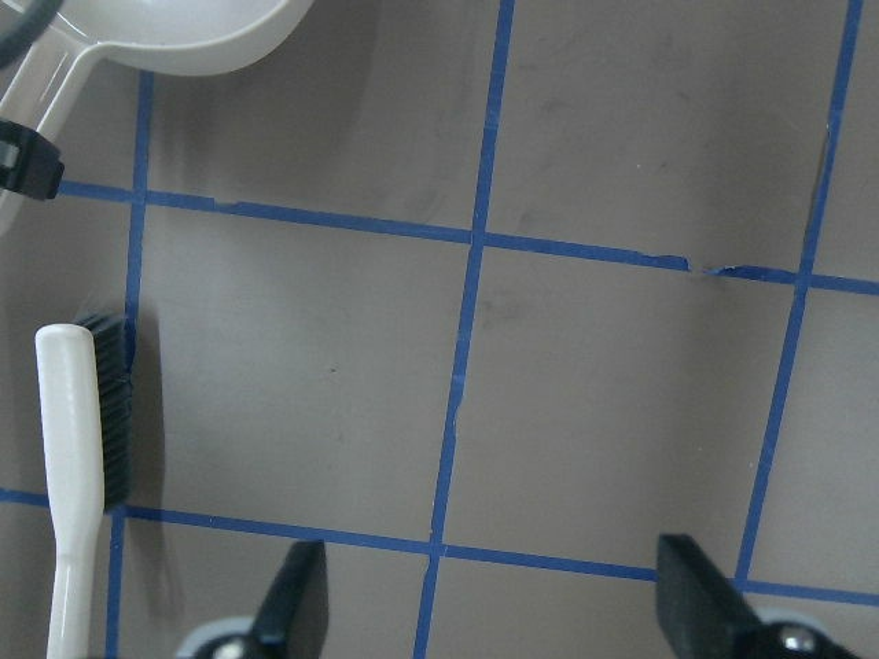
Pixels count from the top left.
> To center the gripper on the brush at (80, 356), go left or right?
left
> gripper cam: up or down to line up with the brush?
up
